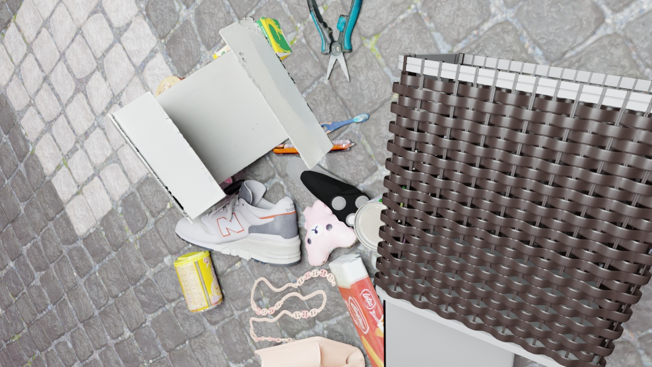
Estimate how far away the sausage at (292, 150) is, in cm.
73.7
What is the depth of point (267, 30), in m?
0.726
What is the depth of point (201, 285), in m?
0.850
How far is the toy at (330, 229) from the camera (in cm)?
73.5
